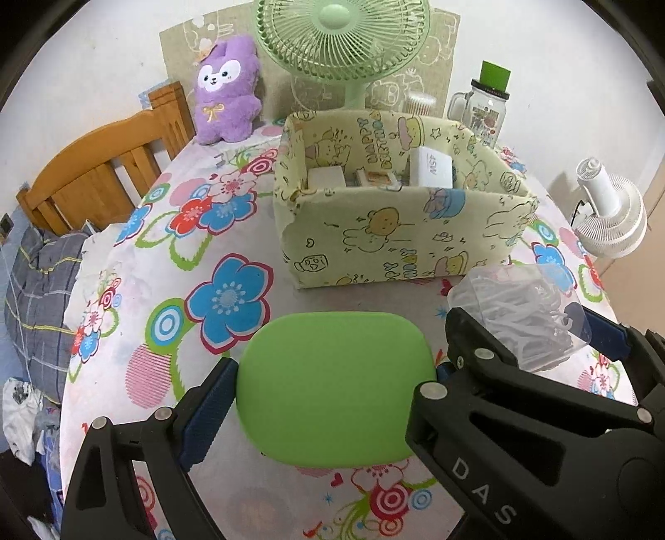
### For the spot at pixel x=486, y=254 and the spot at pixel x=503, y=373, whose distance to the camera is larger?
the spot at pixel x=486, y=254

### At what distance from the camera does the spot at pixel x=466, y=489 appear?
4.2 cm

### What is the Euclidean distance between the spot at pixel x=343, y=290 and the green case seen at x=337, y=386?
12.0 cm

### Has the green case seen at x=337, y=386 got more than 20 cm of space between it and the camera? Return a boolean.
false

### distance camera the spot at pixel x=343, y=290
21.4 cm

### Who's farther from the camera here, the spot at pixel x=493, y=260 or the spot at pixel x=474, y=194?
the spot at pixel x=493, y=260

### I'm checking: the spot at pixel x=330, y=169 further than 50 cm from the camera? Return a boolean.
false

